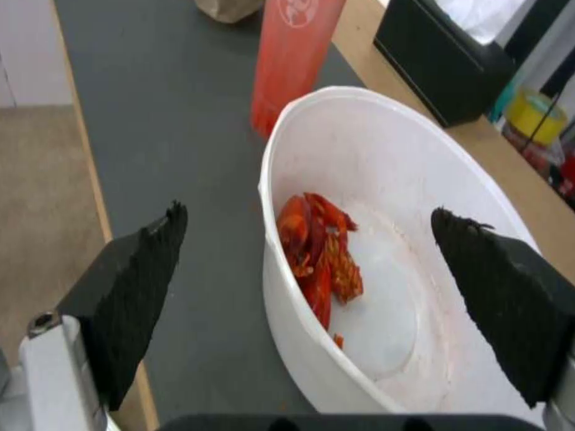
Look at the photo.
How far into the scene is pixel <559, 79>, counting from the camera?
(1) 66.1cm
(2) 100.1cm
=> 2
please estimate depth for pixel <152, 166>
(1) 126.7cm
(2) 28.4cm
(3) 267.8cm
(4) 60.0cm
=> 2
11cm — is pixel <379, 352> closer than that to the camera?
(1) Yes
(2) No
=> 2
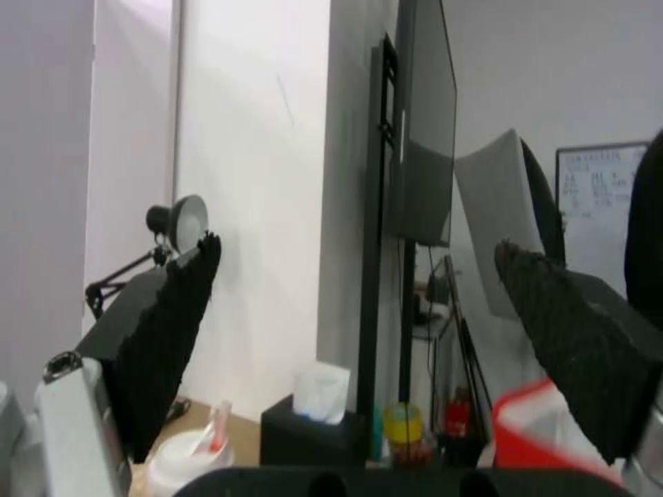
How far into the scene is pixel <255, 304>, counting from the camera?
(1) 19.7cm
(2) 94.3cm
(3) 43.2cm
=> 2
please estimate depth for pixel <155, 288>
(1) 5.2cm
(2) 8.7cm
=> 2
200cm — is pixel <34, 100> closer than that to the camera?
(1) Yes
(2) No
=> 1
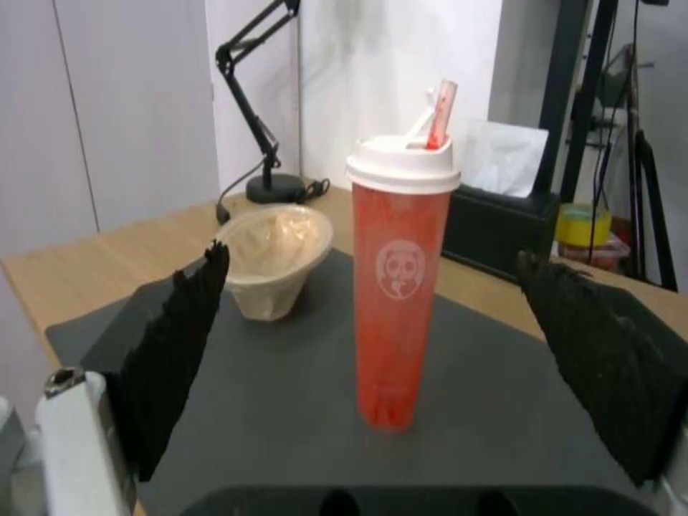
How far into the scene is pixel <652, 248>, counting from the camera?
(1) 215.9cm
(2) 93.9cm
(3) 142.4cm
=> 1
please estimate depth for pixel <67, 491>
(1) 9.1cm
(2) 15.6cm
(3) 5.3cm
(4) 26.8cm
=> 3
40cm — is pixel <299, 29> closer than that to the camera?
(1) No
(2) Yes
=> 1
